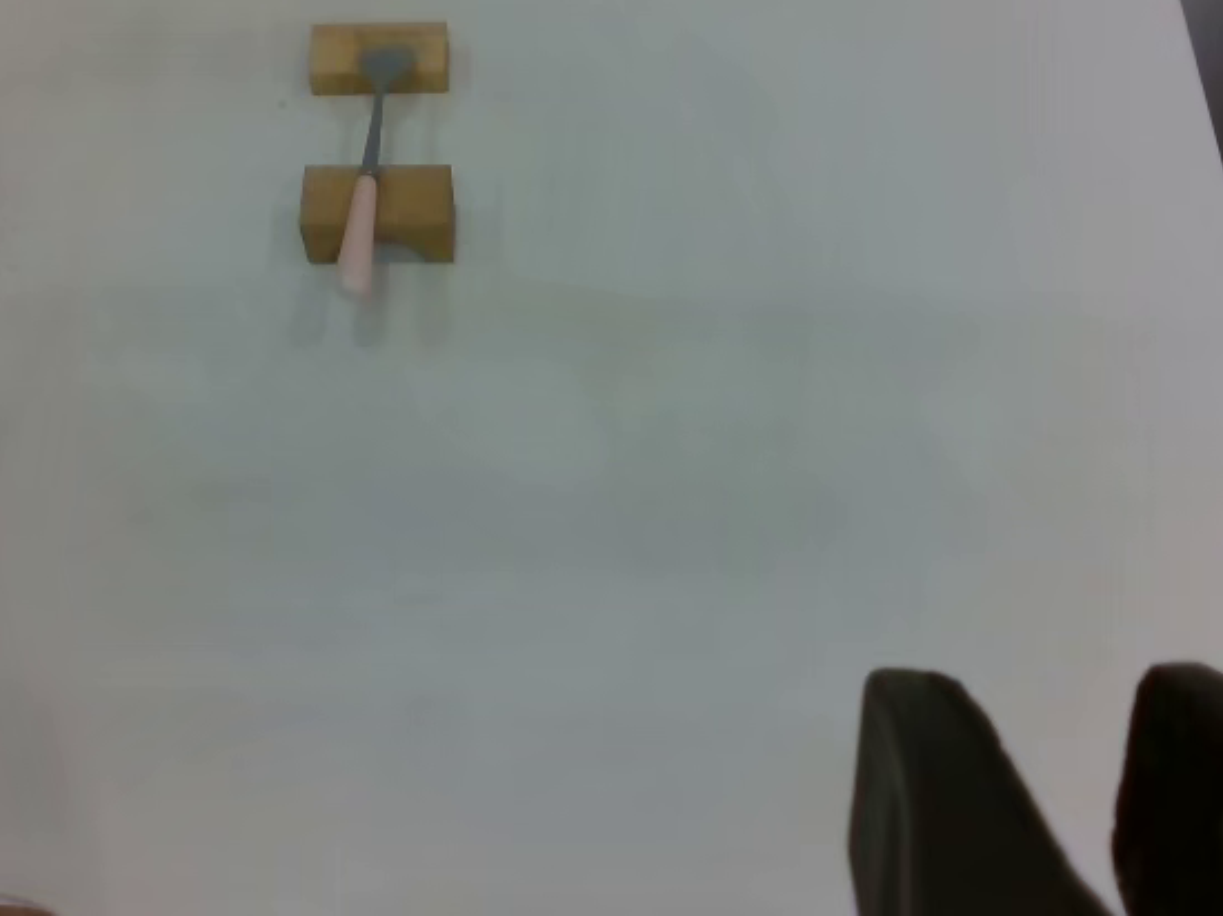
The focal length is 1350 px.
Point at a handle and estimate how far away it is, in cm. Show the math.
Location: (359, 243)
Edge pixels: (353, 294), (361, 174)
Size in pixels = √((361 − 353)² + (294 − 174)²) = 120 px
Actual size ≈ 5.0 cm
Depth = focal length × actual size ÷ size in pixels = 1350 × 5.0 ÷ 120 = 56.2 cm
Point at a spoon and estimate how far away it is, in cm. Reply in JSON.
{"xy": [383, 65], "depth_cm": 58.6}
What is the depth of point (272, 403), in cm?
52.4
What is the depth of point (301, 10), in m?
0.62
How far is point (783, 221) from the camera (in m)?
0.56
